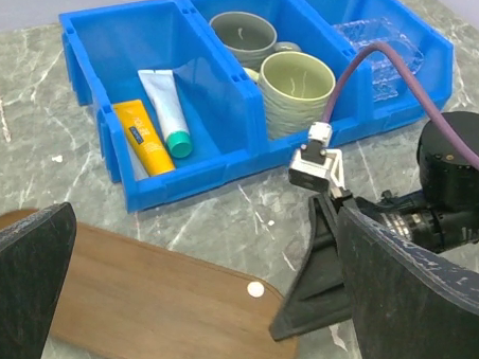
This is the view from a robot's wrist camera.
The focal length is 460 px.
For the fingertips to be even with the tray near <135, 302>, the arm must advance 3in.
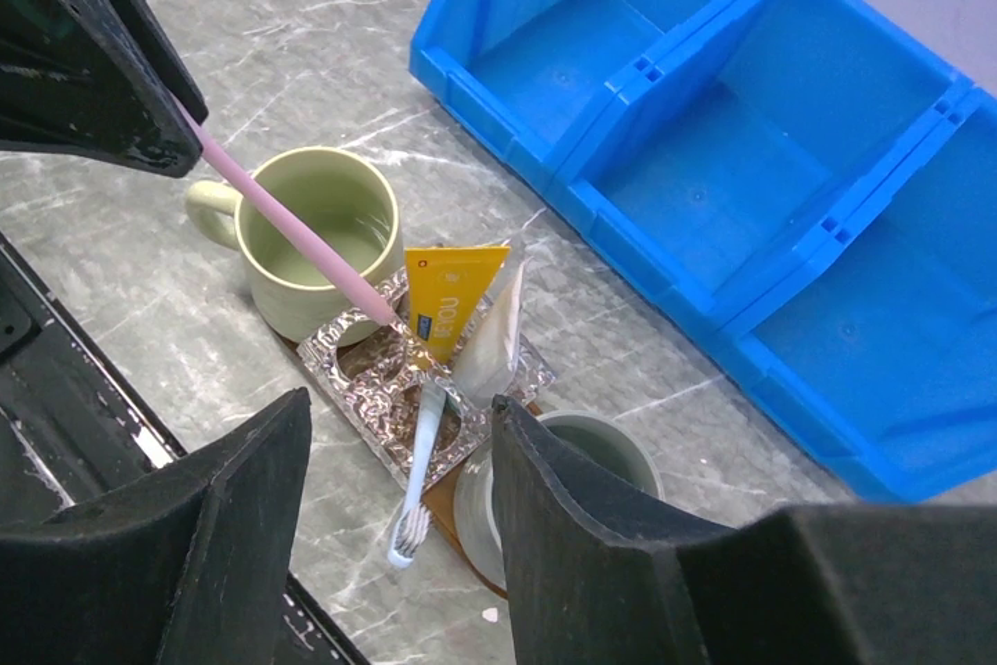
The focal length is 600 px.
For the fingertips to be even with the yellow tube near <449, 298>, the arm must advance 5in.
